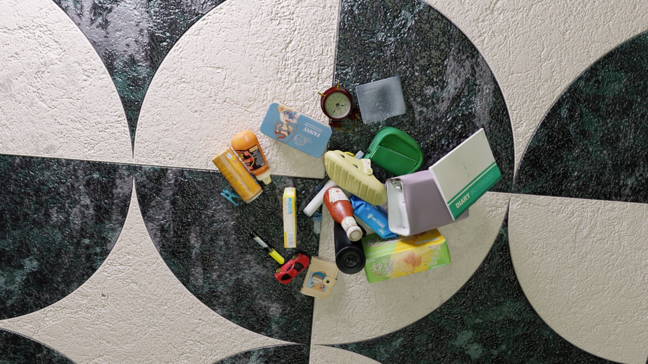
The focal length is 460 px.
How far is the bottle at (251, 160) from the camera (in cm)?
118.2
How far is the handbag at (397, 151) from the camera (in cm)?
118.1
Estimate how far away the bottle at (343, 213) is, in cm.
112.2
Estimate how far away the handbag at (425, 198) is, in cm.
115.8
